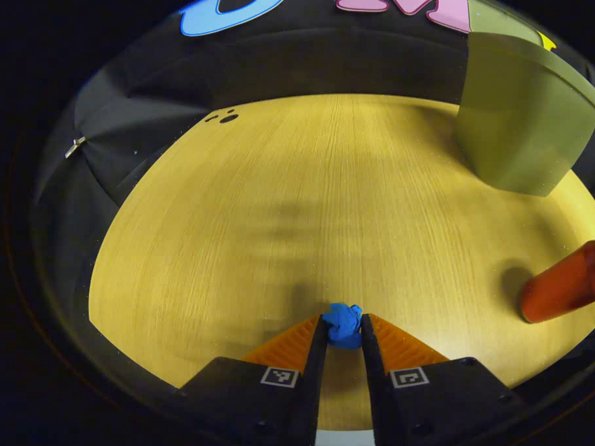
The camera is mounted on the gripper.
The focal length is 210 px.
the spot at (x=334, y=182) depth estimate: 0.243 m
the blue crumpled paper near (x=343, y=323) distance to camera: 0.120 m
further back: the spot at (x=327, y=149) or the wooden desktop near (x=315, y=200): The spot at (x=327, y=149)
more remote of the spot at (x=435, y=154) and the spot at (x=315, y=311): The spot at (x=435, y=154)
closer: the spot at (x=359, y=183) or the spot at (x=506, y=285): The spot at (x=506, y=285)
distance between the blue crumpled paper near (x=343, y=323) and the wooden desktop near (x=315, y=200): 0.151 m
distance camera to the spot at (x=215, y=256): 0.209 m
